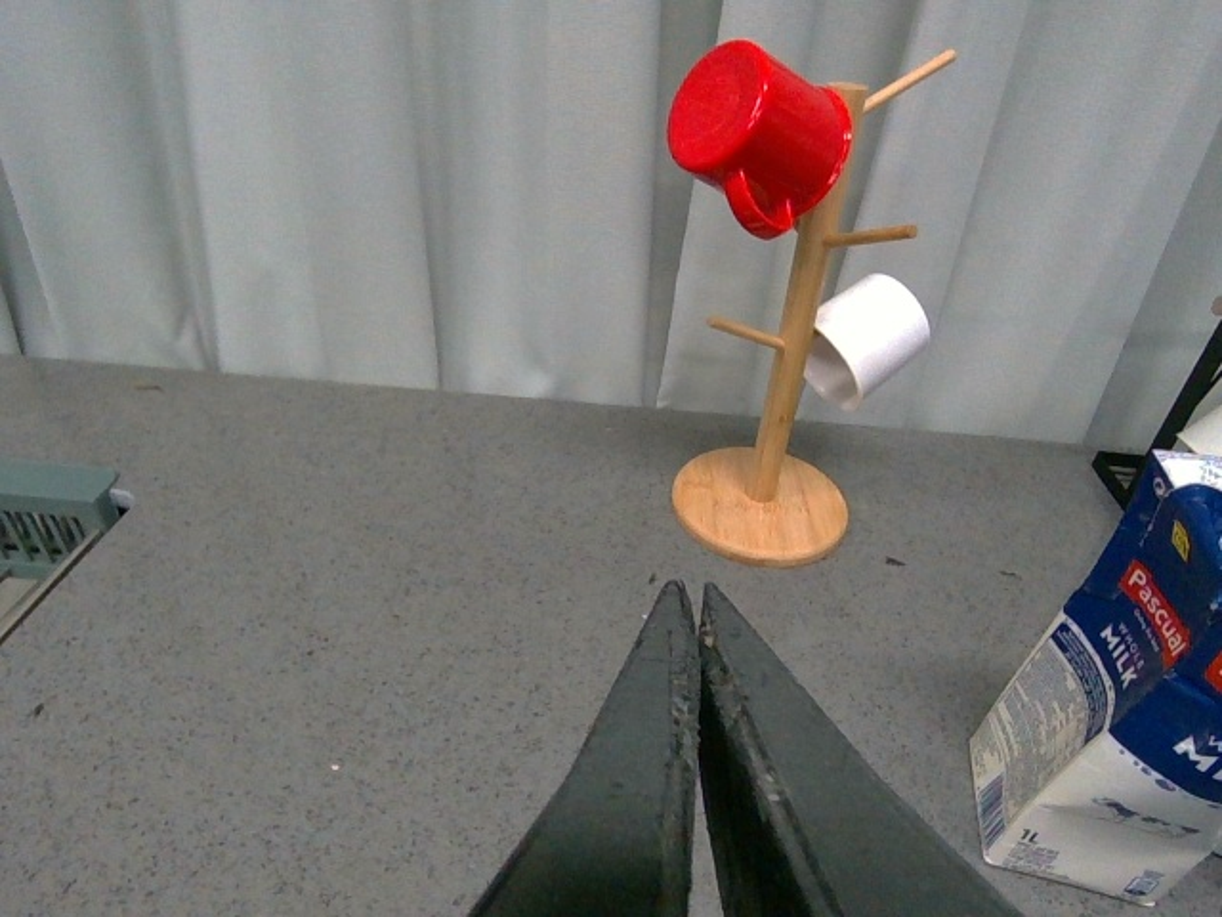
Q: To centre the cup in the frame, would a left or right pan of the camera help?
A: right
Q: In an unaltered print of this photo, which half, left or right, should you tell a friend to check for the cup?
A: right
Q: Were the photo printed and hung upside down on a wall, which of the red mug or the cup would be seen nearer the floor?
A: the red mug
Q: If the robot must leave behind whichever item appears nearer the top of the photo, which of the cup or the red mug does it take?
A: the cup
